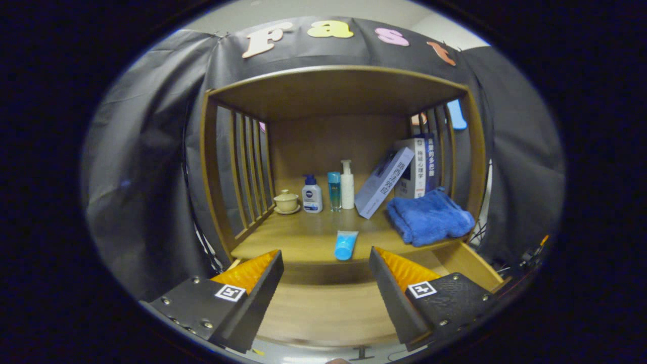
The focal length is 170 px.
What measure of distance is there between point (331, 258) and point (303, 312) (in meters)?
0.154

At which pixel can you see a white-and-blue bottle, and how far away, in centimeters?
(312, 195), 50.5 centimeters

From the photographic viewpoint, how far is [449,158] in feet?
1.120

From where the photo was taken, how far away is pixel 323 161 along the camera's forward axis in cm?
57.2

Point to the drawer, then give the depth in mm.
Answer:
(323, 308), 248 mm

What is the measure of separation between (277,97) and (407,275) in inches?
16.56

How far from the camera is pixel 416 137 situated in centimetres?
41.3

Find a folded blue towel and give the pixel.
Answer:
(428, 216)

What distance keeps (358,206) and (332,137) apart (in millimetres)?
279

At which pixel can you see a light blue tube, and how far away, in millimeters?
(345,244), 272 millimeters

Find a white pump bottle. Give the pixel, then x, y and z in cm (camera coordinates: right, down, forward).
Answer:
(347,185), at (6.4, -1.2, 51.5)

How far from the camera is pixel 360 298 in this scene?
27.0cm

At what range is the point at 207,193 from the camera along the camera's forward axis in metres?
0.254

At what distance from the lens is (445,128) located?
329 millimetres

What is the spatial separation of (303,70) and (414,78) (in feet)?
0.683

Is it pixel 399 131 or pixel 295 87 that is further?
pixel 399 131

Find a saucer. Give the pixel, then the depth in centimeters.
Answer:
(285,213), 50.5 centimeters

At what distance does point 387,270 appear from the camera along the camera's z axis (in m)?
0.099

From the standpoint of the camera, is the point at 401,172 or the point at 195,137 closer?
the point at 401,172

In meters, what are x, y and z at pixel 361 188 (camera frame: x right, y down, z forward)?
(0.121, 0.000, 0.576)

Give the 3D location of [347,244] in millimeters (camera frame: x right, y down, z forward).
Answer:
(35, 112, 275)

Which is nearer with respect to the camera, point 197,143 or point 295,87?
point 295,87

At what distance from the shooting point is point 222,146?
1.841 feet
